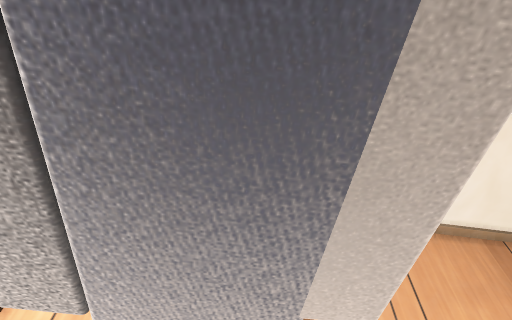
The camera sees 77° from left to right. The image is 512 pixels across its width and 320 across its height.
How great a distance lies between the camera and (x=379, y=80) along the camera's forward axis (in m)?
0.345

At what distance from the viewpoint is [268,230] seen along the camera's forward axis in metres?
0.481

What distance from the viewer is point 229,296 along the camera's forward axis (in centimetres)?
58.1

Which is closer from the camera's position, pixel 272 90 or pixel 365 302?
pixel 272 90

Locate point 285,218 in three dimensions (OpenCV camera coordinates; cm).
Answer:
(4.2, 8.4, 46.6)

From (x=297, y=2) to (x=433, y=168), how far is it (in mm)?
264

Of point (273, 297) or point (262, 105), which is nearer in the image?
point (262, 105)

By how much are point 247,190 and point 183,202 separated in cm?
9.3

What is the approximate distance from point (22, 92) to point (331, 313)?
59.3 centimetres

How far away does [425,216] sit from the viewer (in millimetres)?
455

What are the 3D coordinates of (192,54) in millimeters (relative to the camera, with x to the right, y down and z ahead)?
(-66, -109, 335)

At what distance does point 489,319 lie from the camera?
1.375 m

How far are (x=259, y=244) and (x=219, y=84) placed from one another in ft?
0.859

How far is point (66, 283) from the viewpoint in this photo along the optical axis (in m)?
0.574

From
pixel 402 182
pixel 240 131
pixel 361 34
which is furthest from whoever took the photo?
pixel 402 182

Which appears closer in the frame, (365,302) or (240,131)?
(240,131)

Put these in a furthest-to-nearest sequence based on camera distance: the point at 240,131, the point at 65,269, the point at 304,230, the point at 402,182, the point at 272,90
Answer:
the point at 65,269
the point at 304,230
the point at 402,182
the point at 240,131
the point at 272,90

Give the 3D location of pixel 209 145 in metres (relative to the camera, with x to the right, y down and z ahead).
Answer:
(-0.057, -0.018, 0.399)

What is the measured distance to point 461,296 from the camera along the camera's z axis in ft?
4.763

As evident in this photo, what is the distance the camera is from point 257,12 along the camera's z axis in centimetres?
31.1

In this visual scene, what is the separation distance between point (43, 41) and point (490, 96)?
0.476 metres

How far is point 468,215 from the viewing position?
1.709 metres

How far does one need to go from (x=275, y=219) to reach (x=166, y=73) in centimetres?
24.8
